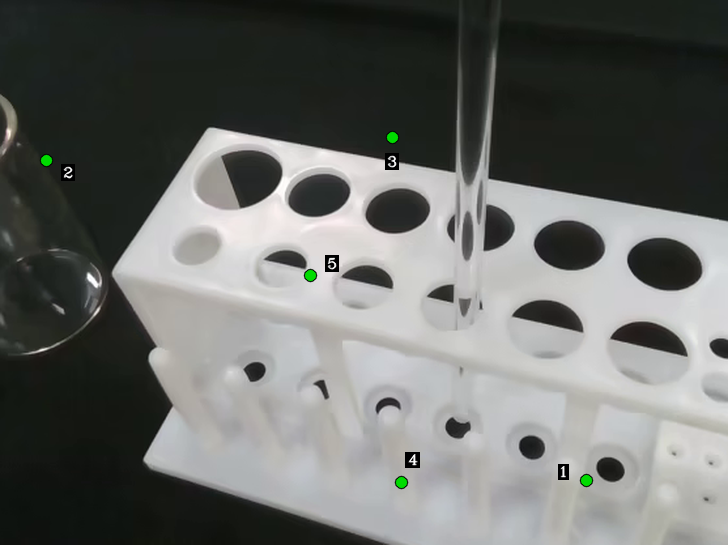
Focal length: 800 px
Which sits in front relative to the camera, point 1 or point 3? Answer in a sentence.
Of point 1 and point 3, the shallower in depth is point 1.
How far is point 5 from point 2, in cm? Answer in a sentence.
In the real scene, point 5 and point 2 are separated by 24.1cm, point to point.
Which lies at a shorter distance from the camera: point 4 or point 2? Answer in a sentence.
Weighing point 4 against point 2 for camera distance, the nearer is point 4.
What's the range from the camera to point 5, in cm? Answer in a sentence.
Point 5 is at a depth of 25.4cm.
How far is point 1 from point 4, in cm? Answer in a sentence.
The Euclidean distance from point 1 to point 4 measures 7.0cm.
